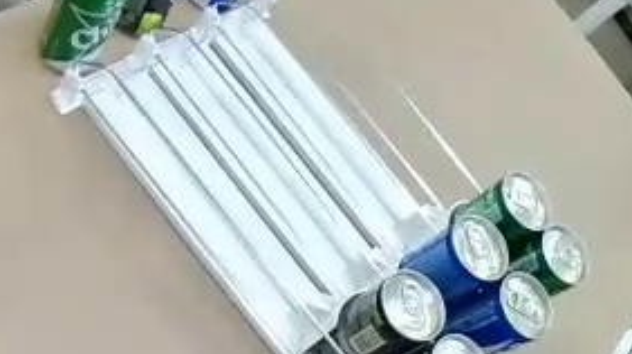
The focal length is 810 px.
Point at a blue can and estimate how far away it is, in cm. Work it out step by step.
Location: (509, 317)
Edges: (485, 295), (520, 344)
Size in pixels = sqrt((520 - 485)**2 + (344 - 295)**2) = 60 px
True size ~ 4.4 cm
Distance = focal length * true size / size in pixels = 810 * 4.4 / 60 = 59.4 cm
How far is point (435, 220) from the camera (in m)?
0.69
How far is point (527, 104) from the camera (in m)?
0.93
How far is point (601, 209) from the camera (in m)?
0.92
